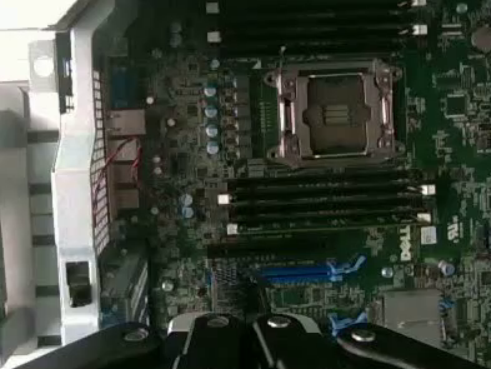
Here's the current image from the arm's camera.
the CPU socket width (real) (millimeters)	83
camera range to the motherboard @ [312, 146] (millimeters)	361
